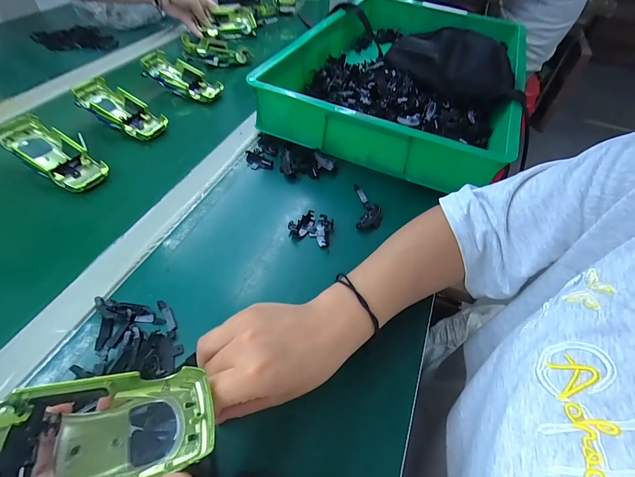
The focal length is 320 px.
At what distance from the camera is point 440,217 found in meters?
0.34

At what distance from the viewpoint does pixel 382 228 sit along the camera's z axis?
40.0cm

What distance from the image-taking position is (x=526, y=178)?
28.5cm

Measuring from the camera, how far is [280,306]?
257 mm

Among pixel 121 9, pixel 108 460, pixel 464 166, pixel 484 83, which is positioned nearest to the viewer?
pixel 108 460

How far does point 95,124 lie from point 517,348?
1.936ft

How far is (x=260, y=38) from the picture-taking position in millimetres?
793

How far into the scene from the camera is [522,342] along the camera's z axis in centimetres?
23.6

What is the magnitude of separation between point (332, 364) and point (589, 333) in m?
0.17

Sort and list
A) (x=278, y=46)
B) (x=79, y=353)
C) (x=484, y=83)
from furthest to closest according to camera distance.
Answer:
1. (x=278, y=46)
2. (x=484, y=83)
3. (x=79, y=353)

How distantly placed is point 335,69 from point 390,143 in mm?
259

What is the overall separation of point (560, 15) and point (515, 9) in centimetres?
16.3

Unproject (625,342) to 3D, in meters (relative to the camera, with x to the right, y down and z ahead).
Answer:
(0.173, 0.058, 0.176)

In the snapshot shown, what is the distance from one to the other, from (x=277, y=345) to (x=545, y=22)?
55.93 inches

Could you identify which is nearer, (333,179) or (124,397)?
(124,397)

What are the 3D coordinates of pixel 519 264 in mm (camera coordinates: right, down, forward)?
(176, 23, 276)

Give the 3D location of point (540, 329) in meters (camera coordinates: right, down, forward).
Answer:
(0.159, 0.065, 0.226)

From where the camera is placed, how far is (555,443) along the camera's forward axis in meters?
0.19

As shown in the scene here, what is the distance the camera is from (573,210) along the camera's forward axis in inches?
9.22

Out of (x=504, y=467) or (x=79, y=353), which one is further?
(x=79, y=353)

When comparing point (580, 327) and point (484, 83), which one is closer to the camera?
point (580, 327)

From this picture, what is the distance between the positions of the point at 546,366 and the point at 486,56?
50.0 centimetres

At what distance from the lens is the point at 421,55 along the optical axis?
58.3 centimetres
